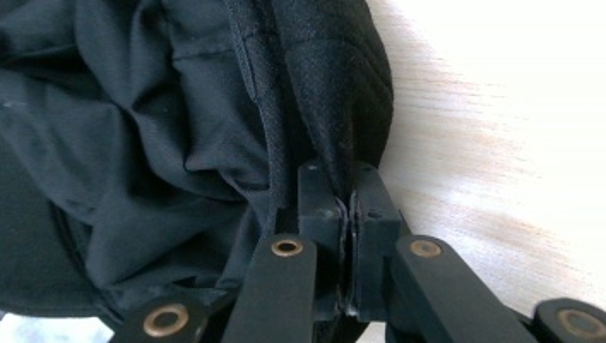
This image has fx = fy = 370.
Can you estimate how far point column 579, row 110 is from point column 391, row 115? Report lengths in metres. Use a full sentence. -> Going straight from point column 391, row 115 to point column 579, row 110 covers 0.059 meters.
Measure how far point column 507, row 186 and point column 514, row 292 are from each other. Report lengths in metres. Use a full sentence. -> In the real scene, point column 507, row 186 and point column 514, row 292 are separated by 0.038 meters, point to point.
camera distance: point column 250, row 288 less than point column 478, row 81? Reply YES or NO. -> YES
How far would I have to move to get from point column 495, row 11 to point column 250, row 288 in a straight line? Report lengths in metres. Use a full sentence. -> The estimated distance from point column 250, row 288 to point column 495, row 11 is 0.119 meters.
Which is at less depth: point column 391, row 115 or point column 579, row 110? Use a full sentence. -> Of point column 391, row 115 and point column 579, row 110, the shallower in depth is point column 579, row 110.
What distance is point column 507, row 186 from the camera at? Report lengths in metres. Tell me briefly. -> The depth at point column 507, row 186 is 0.128 meters.
